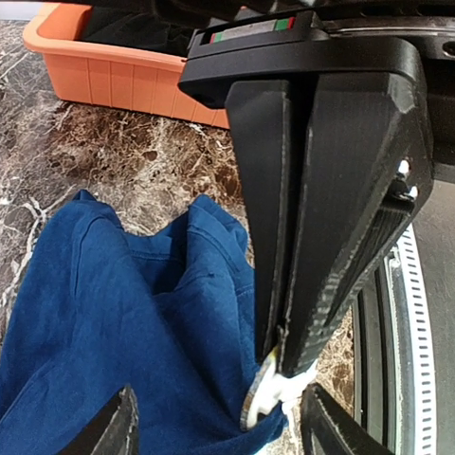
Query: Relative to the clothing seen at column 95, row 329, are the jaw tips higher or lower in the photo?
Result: lower
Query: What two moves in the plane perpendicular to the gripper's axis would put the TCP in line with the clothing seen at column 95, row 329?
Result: left by 9 centimetres, down by 7 centimetres
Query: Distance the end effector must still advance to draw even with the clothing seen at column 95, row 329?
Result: 11 centimetres
